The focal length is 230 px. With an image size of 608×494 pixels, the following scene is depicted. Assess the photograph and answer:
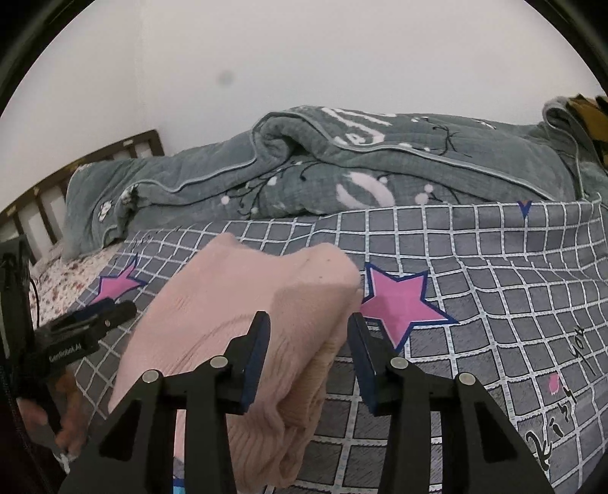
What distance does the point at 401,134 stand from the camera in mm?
378

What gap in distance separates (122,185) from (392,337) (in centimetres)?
85.2

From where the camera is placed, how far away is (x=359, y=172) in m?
0.359

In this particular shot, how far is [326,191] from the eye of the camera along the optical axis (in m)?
0.370

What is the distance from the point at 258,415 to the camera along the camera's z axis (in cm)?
10.1

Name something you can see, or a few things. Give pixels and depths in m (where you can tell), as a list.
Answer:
- checked sheet (494, 304): 0.194 m
- pink garment (243, 323)

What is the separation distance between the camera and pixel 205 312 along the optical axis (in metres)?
0.192

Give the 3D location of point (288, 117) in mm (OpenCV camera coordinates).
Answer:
(-38, -257, 369)

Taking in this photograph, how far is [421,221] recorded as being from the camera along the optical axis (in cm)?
30.5

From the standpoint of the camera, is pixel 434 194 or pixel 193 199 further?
pixel 193 199

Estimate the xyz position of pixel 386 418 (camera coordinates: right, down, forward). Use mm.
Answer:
(57, 118, 138)

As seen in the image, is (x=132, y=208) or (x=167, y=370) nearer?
(x=167, y=370)

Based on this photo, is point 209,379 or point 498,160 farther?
point 498,160

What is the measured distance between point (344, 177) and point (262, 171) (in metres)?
0.157

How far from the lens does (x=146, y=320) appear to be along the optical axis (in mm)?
183

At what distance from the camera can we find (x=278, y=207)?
409 millimetres

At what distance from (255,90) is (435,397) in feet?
3.012

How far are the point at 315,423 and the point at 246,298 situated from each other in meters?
0.122
